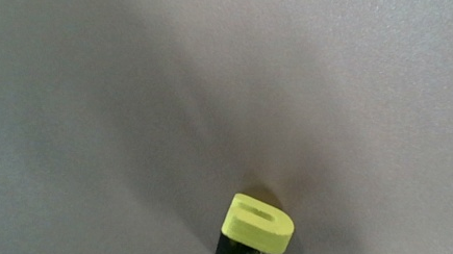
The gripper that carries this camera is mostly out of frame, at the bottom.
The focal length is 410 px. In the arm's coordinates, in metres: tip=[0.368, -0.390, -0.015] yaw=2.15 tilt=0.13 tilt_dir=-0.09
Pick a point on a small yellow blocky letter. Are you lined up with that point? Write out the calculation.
Small yellow blocky letter: pixel (254, 224)
Going straight down, the gripper lands at: (240, 248)
Gap right in the picture ≈ 0.010 m
Gap up in the picture ≈ 0.026 m
Picture right, in the arm's axes = (cos(yaw), sin(yaw)) = (cos(2.15), sin(2.15)) = (-0.547, 0.837)
Picture up, in the arm's axes = (-sin(yaw), cos(yaw)) = (-0.837, -0.547)
Move = gap right × picture right + gap up × picture up = 0.010 × (-0.547, 0.837) + 0.026 × (-0.837, -0.547) = (-0.027, -0.006) m
Target = tip + move = (0.368, -0.390) + (-0.027, -0.006) = (0.341, -0.396) m
Length of the move = √((-0.027)² + (-0.006)²) = 0.028 m
Lined up (within 0.02 m)? 0.028 ≥ 0.02, so no
